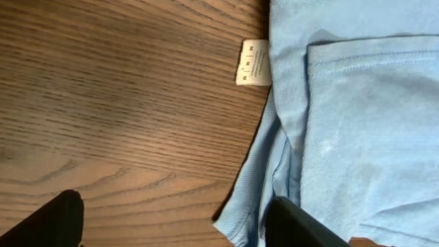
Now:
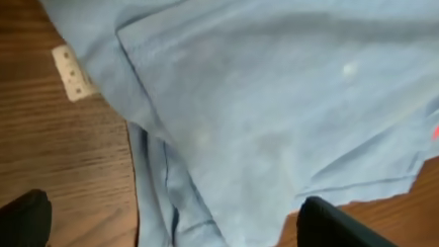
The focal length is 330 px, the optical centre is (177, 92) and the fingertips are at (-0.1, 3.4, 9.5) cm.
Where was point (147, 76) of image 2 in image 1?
[317, 88]
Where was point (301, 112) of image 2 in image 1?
[398, 156]
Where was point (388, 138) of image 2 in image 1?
out of view
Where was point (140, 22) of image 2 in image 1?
[328, 46]
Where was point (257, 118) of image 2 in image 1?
[369, 149]
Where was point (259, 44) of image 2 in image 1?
[396, 92]
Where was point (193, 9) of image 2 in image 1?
[361, 48]
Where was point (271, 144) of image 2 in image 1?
[367, 172]
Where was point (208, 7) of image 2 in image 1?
[371, 51]
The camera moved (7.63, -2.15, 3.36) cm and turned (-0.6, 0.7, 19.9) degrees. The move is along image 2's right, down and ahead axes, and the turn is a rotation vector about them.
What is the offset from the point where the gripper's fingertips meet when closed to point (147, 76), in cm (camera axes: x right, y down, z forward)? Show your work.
In image 1: (317, 88)
Lens distortion: small
Without the rotation = (317, 88) rotated by (0.6, -0.7, -19.9) degrees = (302, 38)
Disparity in x = 302 - 147 = 155 px
Pixels from centre = 302 - 177 = 125 px
Depth = (focal length * move right - pixels from centre * move ahead) / disparity = (330 * 7.63 - 125 * 3.36) / 155 = (2517.9 - 420) / 155 = 2097.9 / 155 = 13.5 cm
Right of the camera = (x - centre x) * depth / focal length = (147 - 177) * 13.5 / 330 = -1.2 cm
Down from the camera = (y - centre y) * depth / focal length = (76 - 92) * 13.5 / 330 = -0.7 cm
From the fingertips = (right, down, depth) - fingertips = (-1.2, -0.7, 13.5) - (-0.1, 3.4, 9.5) = (-1.1, -4.1, 4.0) cm
Between the fingers? no
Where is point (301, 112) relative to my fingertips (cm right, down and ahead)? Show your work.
In image 1: (398, 156)
Lens distortion: small
Without the rotation = (398, 156) rotated by (0.6, -0.7, -19.9) degrees = (400, 74)
Disparity in x = 400 - 301 = 99 px
Pixels from centre = 400 - 177 = 223 px
Depth = (focal length * move right - pixels from centre * move ahead) / disparity = (330 * 7.63 - 223 * 3.36) / 99 = (2517.9 - 749.28) / 99 = 1768.62 / 99 = 17.9 cm
Right of the camera = (x - centre x) * depth / focal length = (301 - 177) * 17.9 / 330 = 6.7 cm
Down from the camera = (y - centre y) * depth / focal length = (112 - 92) * 17.9 / 330 = 1.1 cm
From the fingertips = (right, down, depth) - fingertips = (6.7, 1.1, 17.9) - (-0.1, 3.4, 9.5) = (6.8, -2.3, 8.4) cm
Between the fingers? no
